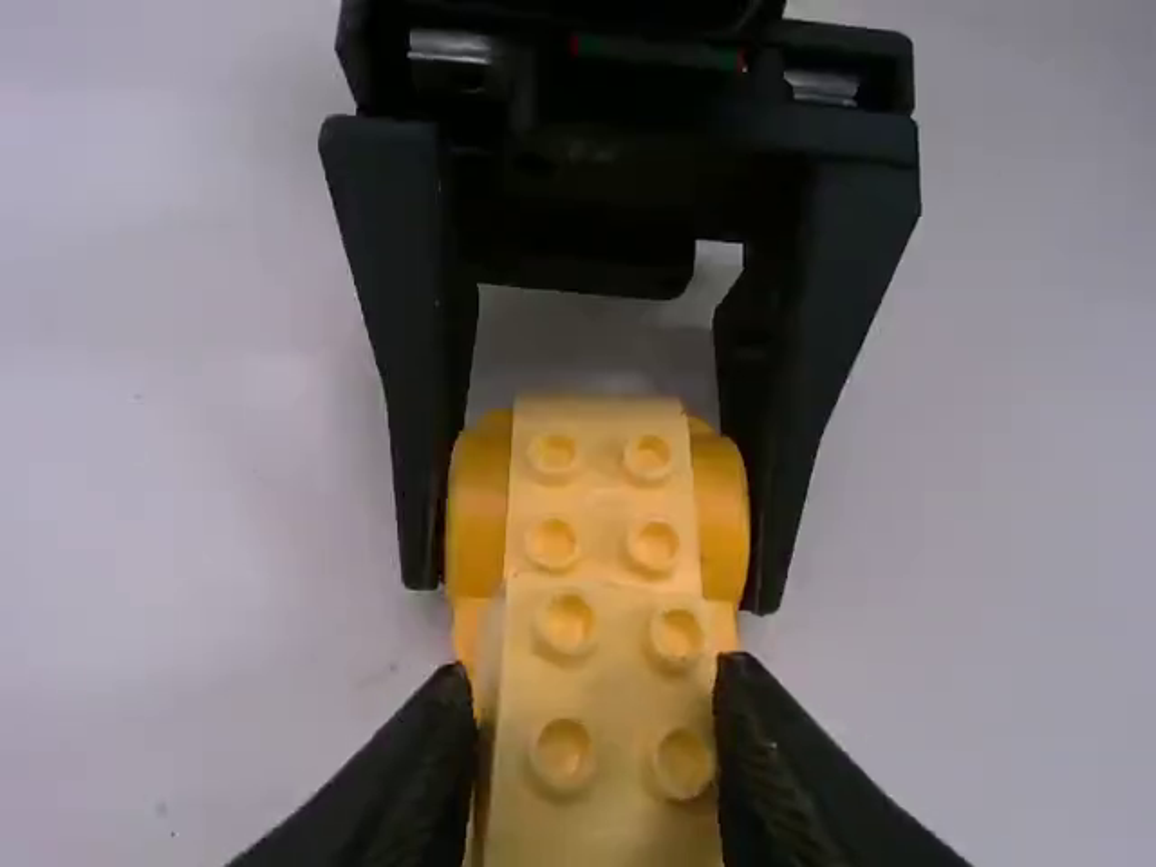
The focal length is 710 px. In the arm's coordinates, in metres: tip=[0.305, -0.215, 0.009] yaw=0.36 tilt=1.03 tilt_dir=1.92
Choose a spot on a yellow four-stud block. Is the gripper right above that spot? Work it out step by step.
Yellow four-stud block: at (618, 708)
Spot straight below the gripper: (597, 696)
Error right in the picture ≈ 0.003 m
Error up in the picture ≈ -0.003 m
Picture right, in the arm's axes = (cos(yaw), sin(yaw)) = (cos(0.36), sin(0.36)) = (0.936, 0.352)
Picture up, in the arm's axes = (-sin(yaw), cos(yaw)) = (-0.352, 0.936)
Move = error right * picture right + error up * picture up = 0.003 * (0.936, 0.352) + (-0.003) * (-0.352, 0.936) = (0.004, -0.002) m
Goal = tip + move = (0.305, -0.215) + (0.004, -0.002) = (0.309, -0.217) m
Length of the move = sqrt(0.004^2 + (-0.002)^2) = 0.004 m
Lined up (within 0.02 m)? 0.004 < 0.02, so yes
